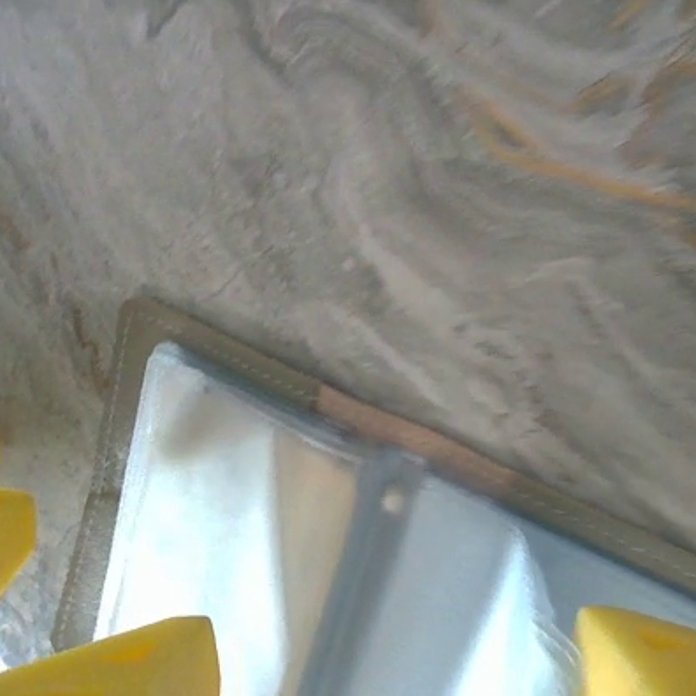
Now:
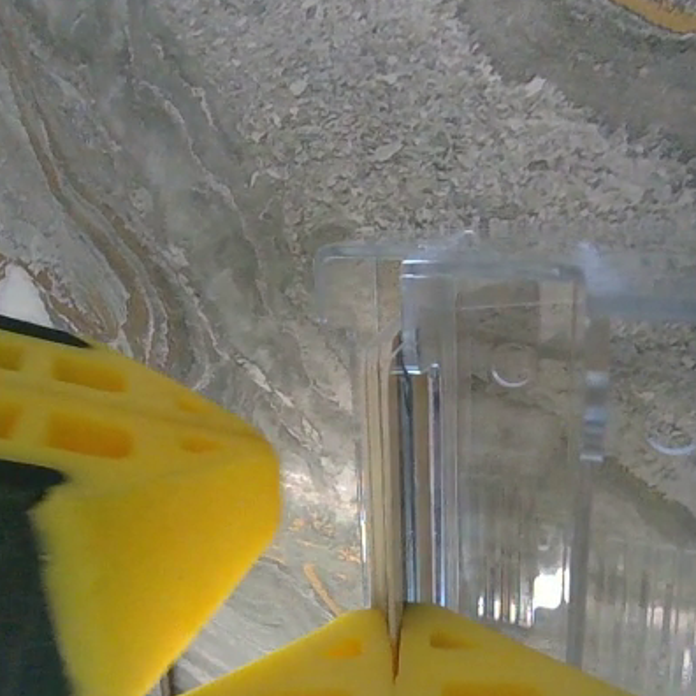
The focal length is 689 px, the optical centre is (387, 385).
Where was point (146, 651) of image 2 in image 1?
moved
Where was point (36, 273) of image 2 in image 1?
out of view
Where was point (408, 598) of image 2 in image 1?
moved
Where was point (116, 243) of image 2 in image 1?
out of view
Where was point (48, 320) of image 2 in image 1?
out of view
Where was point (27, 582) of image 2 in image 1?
on the gripper
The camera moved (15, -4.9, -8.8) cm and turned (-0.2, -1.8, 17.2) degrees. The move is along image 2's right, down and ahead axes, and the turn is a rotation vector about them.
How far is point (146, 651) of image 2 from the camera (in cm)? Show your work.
In image 1: it moved, so can't triangulate
Estimated depth ≈ 8.4 cm
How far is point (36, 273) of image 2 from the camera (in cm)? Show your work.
In image 1: out of view, so can't triangulate
Estimated depth ≈ 18.0 cm
